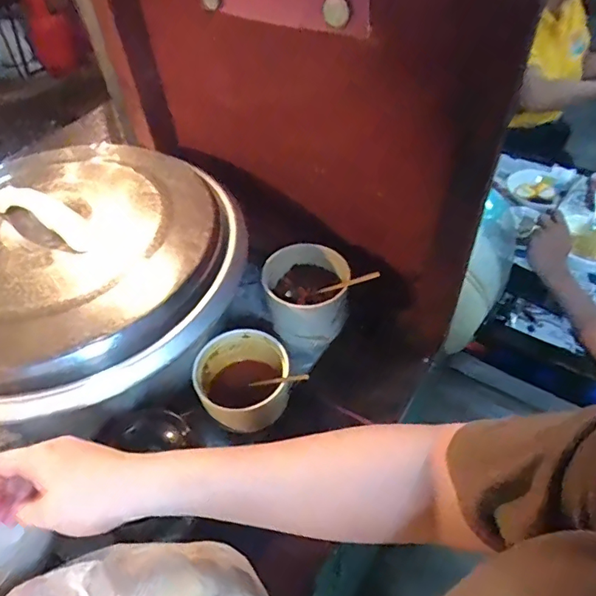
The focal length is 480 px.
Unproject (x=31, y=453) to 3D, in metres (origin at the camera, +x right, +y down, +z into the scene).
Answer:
(-0.198, 0.115, 0.359)

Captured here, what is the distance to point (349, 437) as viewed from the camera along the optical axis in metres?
0.39

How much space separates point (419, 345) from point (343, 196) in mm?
238

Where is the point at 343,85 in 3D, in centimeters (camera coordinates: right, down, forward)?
(5.0, -23.5, 53.5)

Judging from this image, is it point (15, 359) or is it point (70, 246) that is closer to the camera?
point (15, 359)

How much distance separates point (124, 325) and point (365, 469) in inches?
10.54

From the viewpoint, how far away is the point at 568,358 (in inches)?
36.20

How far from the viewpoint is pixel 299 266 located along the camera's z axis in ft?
2.15

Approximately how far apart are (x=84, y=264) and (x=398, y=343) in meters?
0.41

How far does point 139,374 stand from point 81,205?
0.23 meters

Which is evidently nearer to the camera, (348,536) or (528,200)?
(348,536)

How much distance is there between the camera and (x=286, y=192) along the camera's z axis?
69.3cm

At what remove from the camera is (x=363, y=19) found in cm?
45.6

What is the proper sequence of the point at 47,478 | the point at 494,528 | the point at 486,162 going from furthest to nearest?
the point at 486,162
the point at 47,478
the point at 494,528

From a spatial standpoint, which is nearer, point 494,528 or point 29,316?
point 494,528

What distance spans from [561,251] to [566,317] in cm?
14.4

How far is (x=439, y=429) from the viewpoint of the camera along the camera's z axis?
0.40m

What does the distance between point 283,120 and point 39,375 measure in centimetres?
39.3

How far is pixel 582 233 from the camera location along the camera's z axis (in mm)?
1037

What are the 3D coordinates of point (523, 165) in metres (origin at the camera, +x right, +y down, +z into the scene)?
(0.621, -0.364, 1.331)

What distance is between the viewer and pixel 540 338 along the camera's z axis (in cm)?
95.5

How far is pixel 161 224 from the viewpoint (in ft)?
1.82

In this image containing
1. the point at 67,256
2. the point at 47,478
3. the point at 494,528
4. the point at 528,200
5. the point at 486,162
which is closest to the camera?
the point at 494,528
